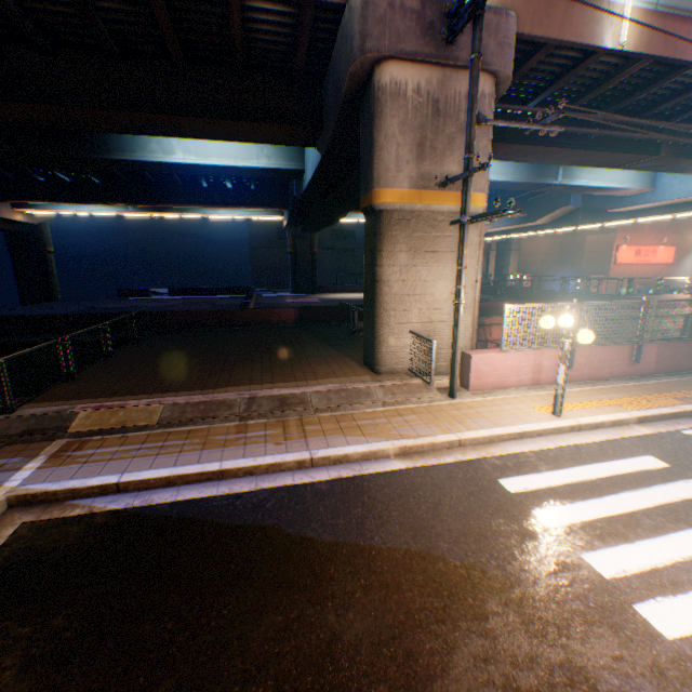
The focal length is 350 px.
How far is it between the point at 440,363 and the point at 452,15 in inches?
321

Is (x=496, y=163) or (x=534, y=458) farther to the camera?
(x=496, y=163)

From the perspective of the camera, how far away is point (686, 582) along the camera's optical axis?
3807 mm

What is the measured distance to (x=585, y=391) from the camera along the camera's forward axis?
29.4 ft

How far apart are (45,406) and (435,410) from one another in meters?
8.76

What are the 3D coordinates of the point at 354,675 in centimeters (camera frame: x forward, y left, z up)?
(296, -7, -281)

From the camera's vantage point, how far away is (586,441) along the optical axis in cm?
684

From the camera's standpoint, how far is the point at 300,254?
38.1m

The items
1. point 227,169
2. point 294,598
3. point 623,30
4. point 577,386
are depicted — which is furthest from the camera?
point 227,169

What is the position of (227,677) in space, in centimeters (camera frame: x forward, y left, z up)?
(294, 101, -282)

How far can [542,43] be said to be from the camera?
32.2ft

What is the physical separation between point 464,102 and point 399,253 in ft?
13.2

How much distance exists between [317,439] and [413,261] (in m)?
5.50

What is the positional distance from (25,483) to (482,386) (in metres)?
9.26

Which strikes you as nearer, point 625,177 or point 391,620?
point 391,620

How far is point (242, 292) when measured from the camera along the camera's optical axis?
38281 millimetres

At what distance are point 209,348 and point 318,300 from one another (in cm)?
1977

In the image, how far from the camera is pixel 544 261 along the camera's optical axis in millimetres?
38938

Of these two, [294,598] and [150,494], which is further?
[150,494]

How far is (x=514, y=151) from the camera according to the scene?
1446 centimetres

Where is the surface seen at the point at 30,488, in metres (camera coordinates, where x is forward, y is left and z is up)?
(5.15, 4.69, -2.12)

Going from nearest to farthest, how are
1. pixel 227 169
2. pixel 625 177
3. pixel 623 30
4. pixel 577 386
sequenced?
1. pixel 577 386
2. pixel 623 30
3. pixel 227 169
4. pixel 625 177

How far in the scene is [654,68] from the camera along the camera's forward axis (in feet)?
37.8
